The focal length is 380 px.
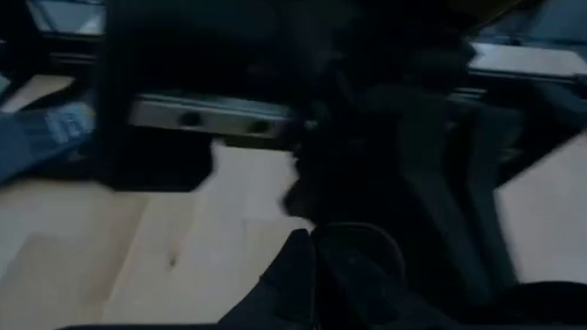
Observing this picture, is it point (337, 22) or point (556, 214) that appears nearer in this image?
point (337, 22)

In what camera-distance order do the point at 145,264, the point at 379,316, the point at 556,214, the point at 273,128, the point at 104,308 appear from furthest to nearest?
the point at 556,214
the point at 145,264
the point at 104,308
the point at 273,128
the point at 379,316

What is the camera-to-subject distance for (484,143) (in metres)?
0.113

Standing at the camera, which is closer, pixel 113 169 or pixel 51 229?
pixel 113 169

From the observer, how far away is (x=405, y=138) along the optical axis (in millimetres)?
100

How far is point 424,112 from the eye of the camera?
10.1cm

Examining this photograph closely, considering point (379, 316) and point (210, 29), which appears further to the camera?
point (210, 29)

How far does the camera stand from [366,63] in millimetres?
110

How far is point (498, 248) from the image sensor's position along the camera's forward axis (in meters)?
0.099

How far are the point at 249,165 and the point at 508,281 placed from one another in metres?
0.294

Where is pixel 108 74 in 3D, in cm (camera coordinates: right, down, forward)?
(-4.0, -2.0, 8.2)

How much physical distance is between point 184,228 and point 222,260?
1.83 inches

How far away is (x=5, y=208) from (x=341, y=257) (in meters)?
0.346

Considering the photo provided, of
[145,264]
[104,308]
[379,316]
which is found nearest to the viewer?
[379,316]

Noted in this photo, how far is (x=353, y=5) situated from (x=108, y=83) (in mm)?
78

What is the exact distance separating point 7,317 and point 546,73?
0.630 m

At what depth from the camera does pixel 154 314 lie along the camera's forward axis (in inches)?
10.16

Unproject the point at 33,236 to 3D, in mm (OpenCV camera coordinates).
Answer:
(-213, 58, 295)

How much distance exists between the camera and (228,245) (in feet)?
0.997

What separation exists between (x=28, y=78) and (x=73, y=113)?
13.8 cm

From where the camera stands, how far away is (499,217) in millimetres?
106

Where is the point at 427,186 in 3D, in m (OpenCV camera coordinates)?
(0.035, 0.006, 0.100)

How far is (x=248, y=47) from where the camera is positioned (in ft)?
0.282
